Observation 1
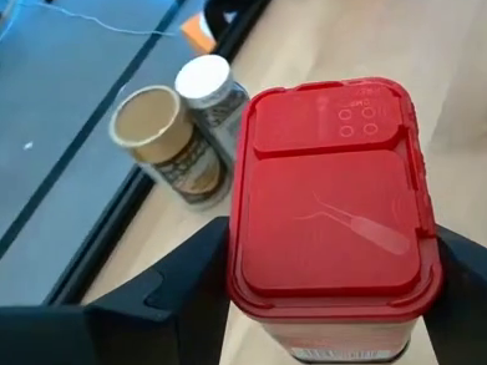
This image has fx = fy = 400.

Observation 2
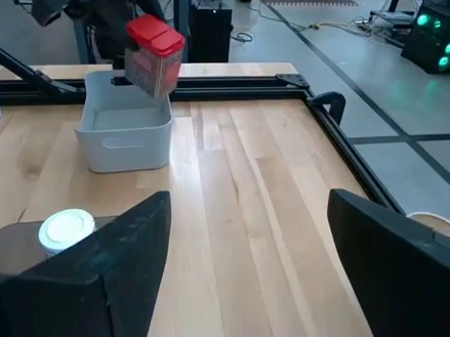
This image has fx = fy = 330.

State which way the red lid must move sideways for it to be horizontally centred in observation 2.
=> Right.
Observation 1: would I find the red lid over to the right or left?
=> Right.
